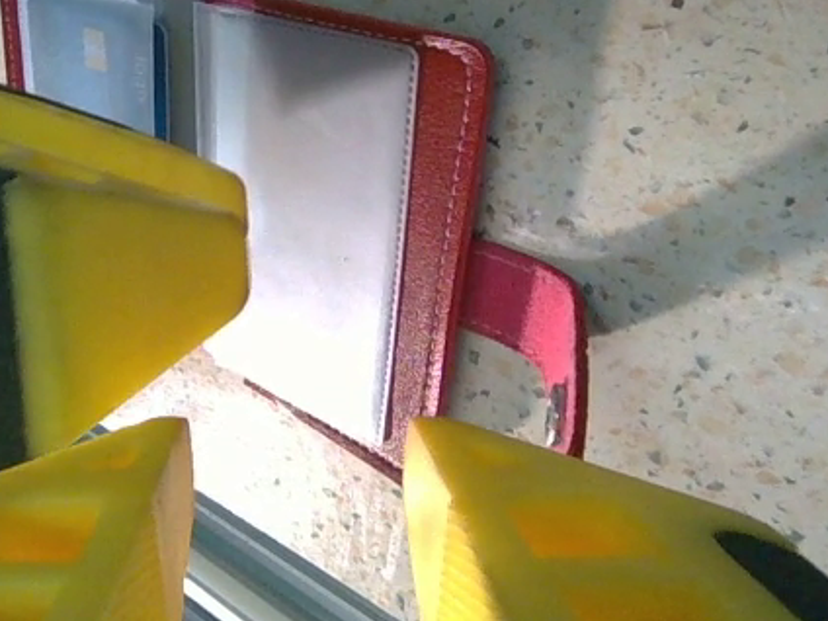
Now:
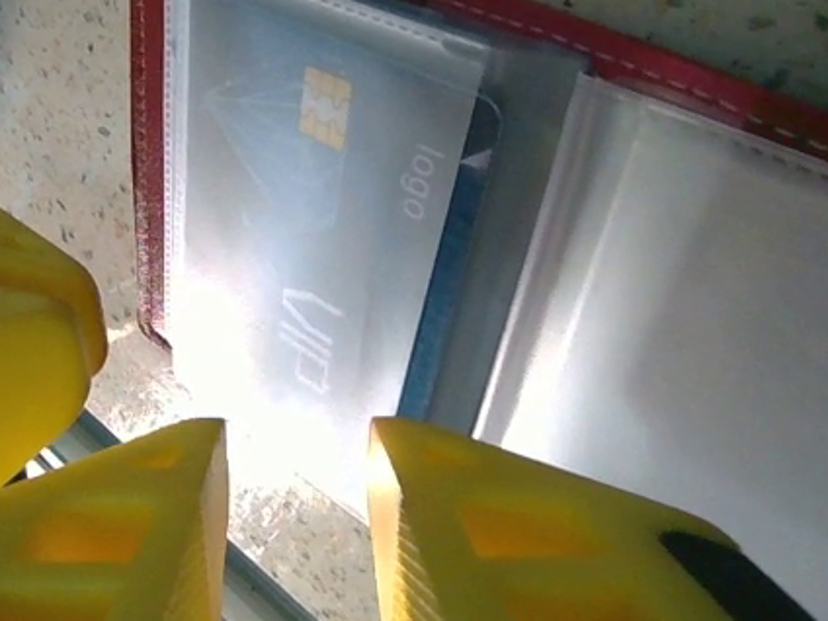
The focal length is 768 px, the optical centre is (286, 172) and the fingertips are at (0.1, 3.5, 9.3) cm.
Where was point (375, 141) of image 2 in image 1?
[118, 62]
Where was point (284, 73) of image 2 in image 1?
[74, 35]
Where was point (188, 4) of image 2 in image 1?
[26, 8]
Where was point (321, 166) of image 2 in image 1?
[97, 85]
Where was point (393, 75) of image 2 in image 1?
[119, 22]
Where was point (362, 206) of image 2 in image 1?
[118, 101]
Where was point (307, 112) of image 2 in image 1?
[87, 55]
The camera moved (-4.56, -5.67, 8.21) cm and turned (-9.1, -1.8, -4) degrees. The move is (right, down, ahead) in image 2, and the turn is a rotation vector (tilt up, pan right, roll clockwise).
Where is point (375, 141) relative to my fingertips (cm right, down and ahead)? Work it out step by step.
In image 1: (118, 62)
Lens distortion: small
Without the rotation = (118, 62) rotated by (9.1, 1.8, 4) degrees = (150, -76)
Shift in x = 150 - 375 = -225 px
Pixels from centre = 150 - 286 = -136 px
Depth = (focal length * move right - pixels from centre * move ahead) / shift = (768 * (-4.56) - (-136) * 8.21) / (-225) = (-3502.08 - (-1116.56)) / (-225) = -2385.52 / (-225) = 10.6 cm
Right of the camera = (x - centre x) * depth / focal length = (375 - 286) * 10.6 / 768 = 1.2 cm
Down from the camera = (y - centre y) * depth / focal length = (141 - 172) * 10.6 / 768 = -0.4 cm
Offset = (right, down, depth) - fingertips = (1.2, -0.4, 10.6) - (0.1, 3.5, 9.3) = (1.1, -3.9, 1.3) cm
Would the fingertips close on that exact spot? no
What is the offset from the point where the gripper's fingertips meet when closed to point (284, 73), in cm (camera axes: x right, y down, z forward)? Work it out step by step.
In image 1: (74, 35)
Lens distortion: small
Without the rotation = (74, 35) rotated by (9.1, 1.8, 4) degrees = (106, -108)
Shift in y = -108 - 73 = -181 px
Pixels from centre = -108 - 172 = -280 px
Depth = (focal length * move down - pixels from centre * move ahead) / shift = (768 * (-5.67) - (-280) * 8.21) / (-181) = (-4354.56 - (-2298.8)) / (-181) = -2055.76 / (-181) = 11.4 cm
Right of the camera = (x - centre x) * depth / focal length = (284 - 286) * 11.4 / 768 = 0.0 cm
Down from the camera = (y - centre y) * depth / focal length = (73 - 172) * 11.4 / 768 = -1.5 cm
Offset = (right, down, depth) - fingertips = (0.0, -1.5, 11.4) - (0.1, 3.5, 9.3) = (-0.1, -5.0, 2.1) cm
Would the fingertips close on that exact spot? no
